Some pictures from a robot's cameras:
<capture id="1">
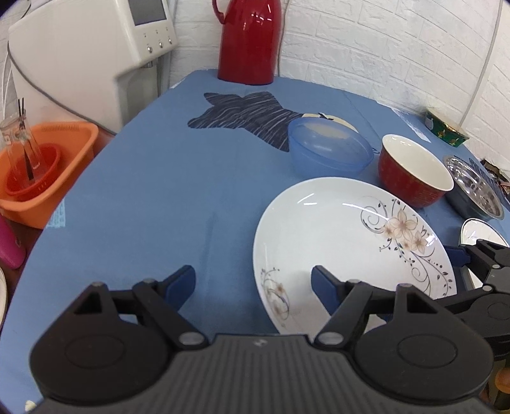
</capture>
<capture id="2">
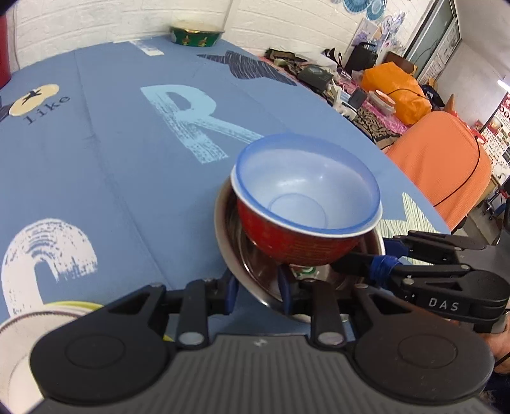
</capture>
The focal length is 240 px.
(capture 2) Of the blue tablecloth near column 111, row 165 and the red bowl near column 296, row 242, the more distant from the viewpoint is the blue tablecloth.
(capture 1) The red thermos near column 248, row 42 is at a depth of 420 mm.
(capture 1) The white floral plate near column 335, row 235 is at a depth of 198 mm.
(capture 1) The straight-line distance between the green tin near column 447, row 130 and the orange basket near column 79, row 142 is 957 mm.
